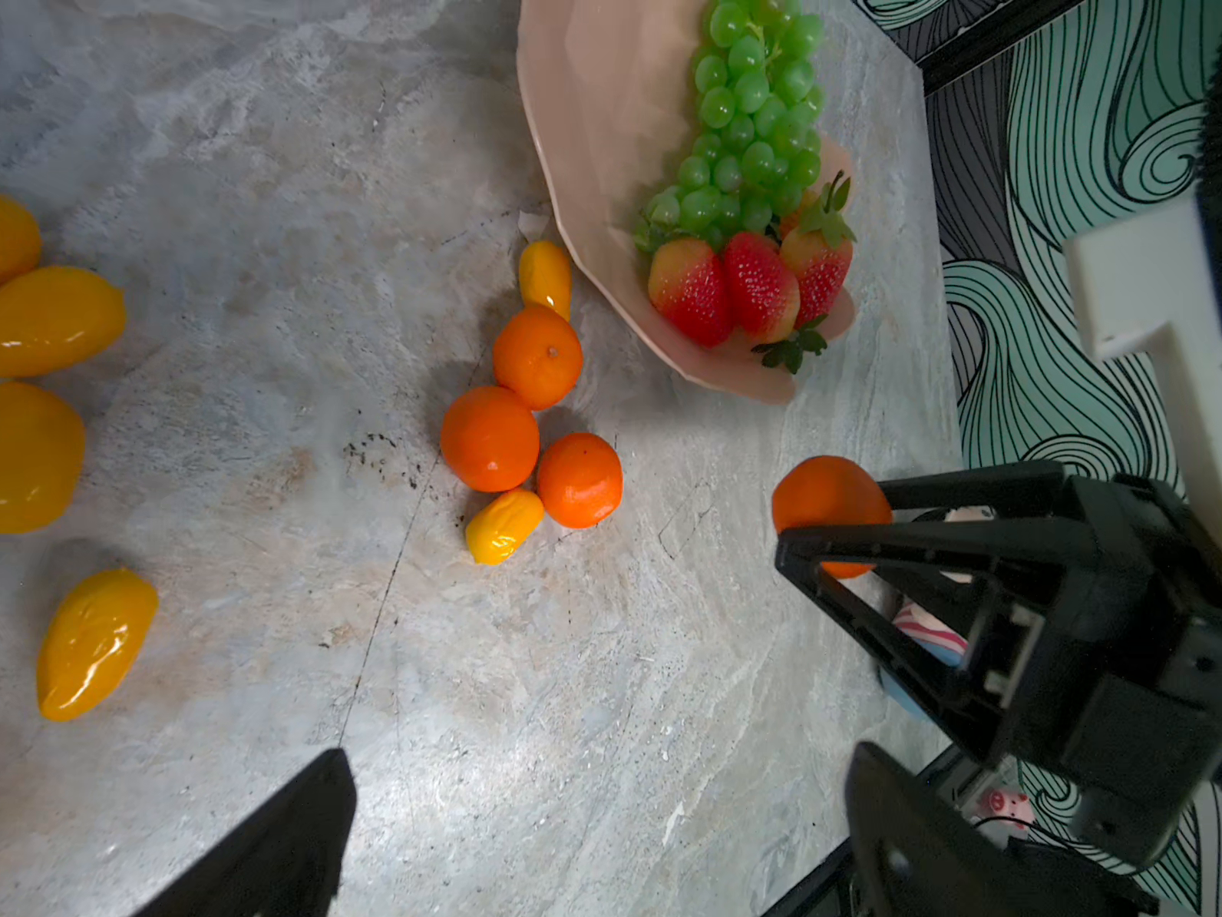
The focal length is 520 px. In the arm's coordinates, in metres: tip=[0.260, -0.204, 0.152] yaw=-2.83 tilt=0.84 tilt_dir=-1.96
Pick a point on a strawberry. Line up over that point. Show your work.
Strawberry: at (687, 286)
Going straight down, the gripper lands at: (386, 650)
Gap right in the image ≈ 0.129 m
Gap up in the image ≈ 0.165 m
Image right, in the arm's axes = (cos(yaw), sin(yaw)) = (cos(-2.83), sin(-2.83)) = (-0.952, -0.307)
Image up, in the arm's axes = (-sin(yaw), cos(yaw)) = (0.307, -0.952)
Move = gap right · image right + gap up · image up = 0.129 · (-0.952, -0.307) + 0.165 · (0.307, -0.952) = (-0.072, -0.197) m
New position = tip + move = (0.260, -0.204) + (-0.072, -0.197) = (0.188, -0.401) m
Length of the move = √((-0.072)² + (-0.197)²) = 0.210 m
Lined up already (within 0.02 m)? 0.210 ≥ 0.02, so no
